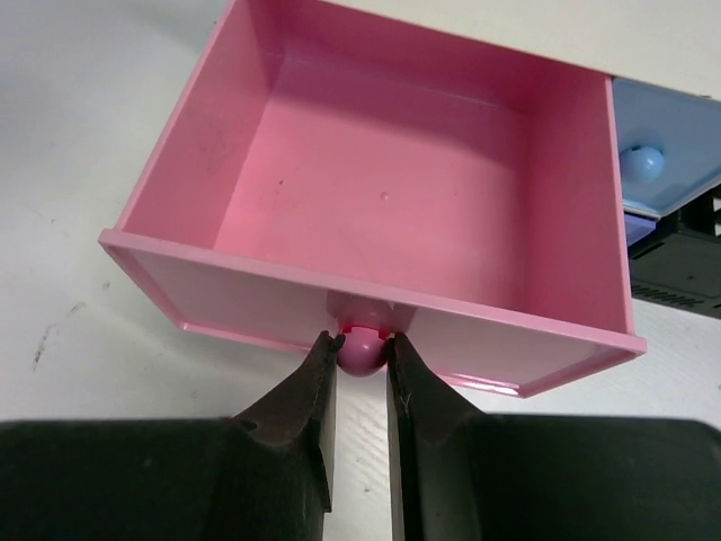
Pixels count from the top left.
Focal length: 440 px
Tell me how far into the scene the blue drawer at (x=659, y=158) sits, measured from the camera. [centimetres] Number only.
19.7
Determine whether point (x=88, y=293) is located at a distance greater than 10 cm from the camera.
yep
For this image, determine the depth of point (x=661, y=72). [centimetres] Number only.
17.0
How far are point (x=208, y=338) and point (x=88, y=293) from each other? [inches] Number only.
3.2
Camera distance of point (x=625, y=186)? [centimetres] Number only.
22.2
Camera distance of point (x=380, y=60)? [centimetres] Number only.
22.6
